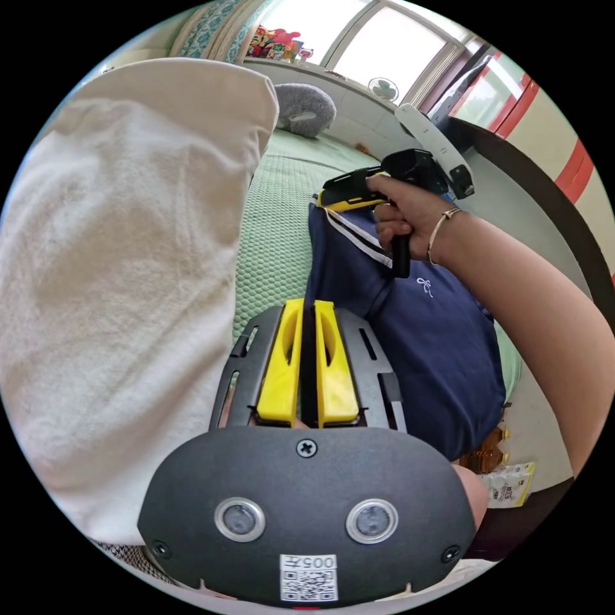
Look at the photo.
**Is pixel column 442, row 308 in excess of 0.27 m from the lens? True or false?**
True.

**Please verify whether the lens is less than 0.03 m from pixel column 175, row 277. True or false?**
False.

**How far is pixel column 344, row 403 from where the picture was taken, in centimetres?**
6.6 cm, roughly.

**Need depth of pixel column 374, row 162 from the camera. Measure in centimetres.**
Somewhere near 101.2 cm.

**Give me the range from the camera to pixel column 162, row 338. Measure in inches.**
The camera is 3.0 in from pixel column 162, row 338.

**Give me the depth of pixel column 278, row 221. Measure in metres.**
Maybe 0.277 m.

